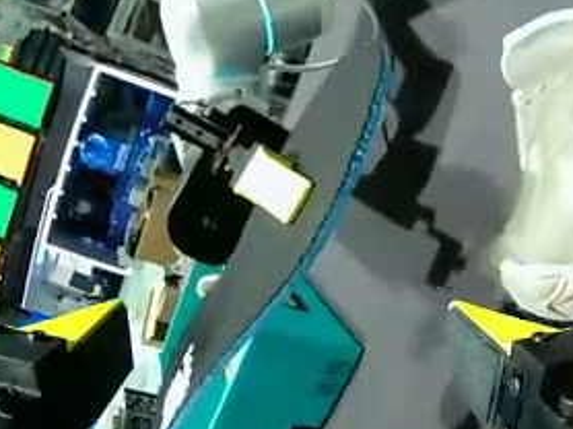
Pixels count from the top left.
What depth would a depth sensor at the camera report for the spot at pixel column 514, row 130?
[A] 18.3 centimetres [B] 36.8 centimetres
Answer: B
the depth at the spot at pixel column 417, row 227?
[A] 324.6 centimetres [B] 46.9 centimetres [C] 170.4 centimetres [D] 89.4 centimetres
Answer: B
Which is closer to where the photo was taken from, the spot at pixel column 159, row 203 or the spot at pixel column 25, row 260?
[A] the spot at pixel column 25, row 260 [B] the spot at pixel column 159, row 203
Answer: B
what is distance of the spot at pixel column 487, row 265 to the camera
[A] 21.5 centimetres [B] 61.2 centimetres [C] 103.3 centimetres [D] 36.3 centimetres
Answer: D
